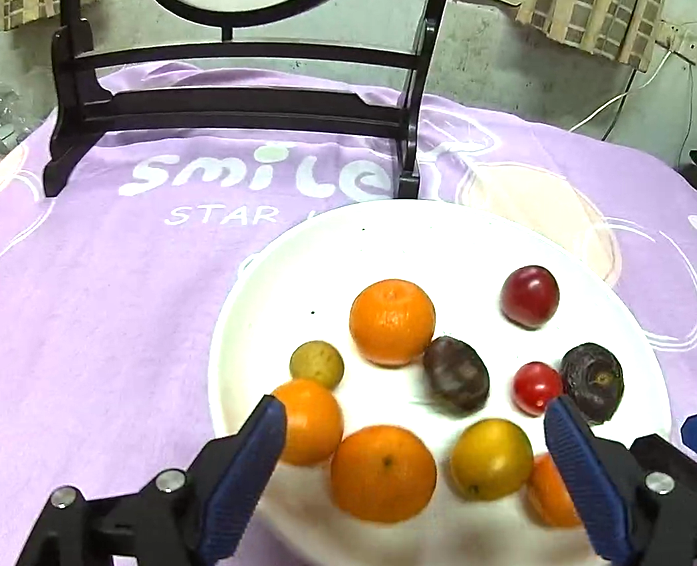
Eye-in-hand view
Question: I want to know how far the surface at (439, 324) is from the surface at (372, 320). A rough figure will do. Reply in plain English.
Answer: The 3D distance between the surface at (439, 324) and the surface at (372, 320) comes to 6 cm.

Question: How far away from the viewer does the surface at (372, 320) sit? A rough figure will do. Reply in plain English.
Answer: Seen from the camera, the surface at (372, 320) lies at a depth of 20 cm.

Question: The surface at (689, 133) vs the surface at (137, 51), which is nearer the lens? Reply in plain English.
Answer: Between the surface at (689, 133) and the surface at (137, 51), the one more in the foreground is the surface at (137, 51).

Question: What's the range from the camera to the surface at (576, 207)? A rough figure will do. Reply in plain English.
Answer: The distance between the lens and the surface at (576, 207) is 33 cm.

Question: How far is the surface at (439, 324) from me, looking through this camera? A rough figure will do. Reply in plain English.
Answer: The depth at the surface at (439, 324) is 24 cm.

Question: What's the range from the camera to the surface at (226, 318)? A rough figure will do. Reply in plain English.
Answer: In camera coordinates, the surface at (226, 318) has a depth of 20 cm.

